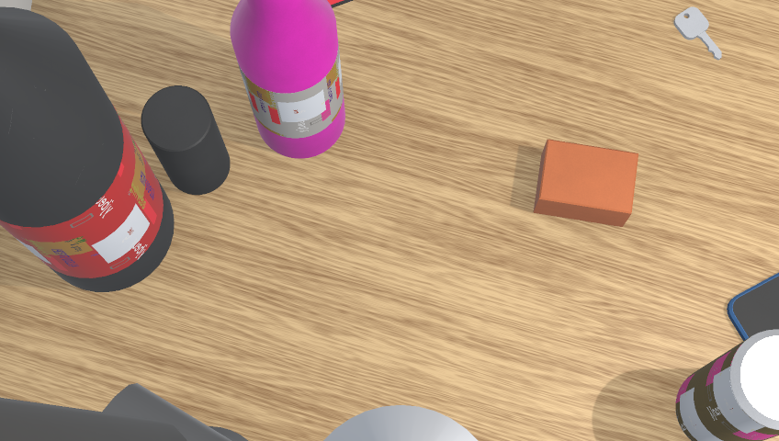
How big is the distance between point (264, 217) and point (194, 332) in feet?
0.287

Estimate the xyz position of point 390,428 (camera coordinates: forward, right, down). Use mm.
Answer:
(496, 1, 86)

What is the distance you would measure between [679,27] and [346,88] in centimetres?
23.1

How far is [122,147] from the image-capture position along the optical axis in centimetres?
63.5

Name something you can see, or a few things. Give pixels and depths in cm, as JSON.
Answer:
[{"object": "key", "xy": [696, 28], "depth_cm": 82.0}, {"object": "cylinder", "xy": [186, 139], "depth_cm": 70.9}]

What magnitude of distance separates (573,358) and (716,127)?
187 millimetres

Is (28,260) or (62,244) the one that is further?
(28,260)

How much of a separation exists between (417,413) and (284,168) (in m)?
0.318

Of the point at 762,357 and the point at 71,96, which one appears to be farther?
the point at 762,357

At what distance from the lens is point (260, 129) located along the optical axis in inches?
30.73

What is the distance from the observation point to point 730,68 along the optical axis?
0.816 m

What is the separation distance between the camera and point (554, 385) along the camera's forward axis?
0.757 metres

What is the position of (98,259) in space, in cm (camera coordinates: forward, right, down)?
(70.1, -17.0, 2.3)

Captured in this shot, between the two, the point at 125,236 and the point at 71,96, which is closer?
the point at 71,96

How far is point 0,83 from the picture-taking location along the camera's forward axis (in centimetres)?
51.8

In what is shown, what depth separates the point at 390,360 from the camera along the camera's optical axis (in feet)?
2.497

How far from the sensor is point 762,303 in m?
0.763

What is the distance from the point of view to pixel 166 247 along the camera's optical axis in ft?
2.545
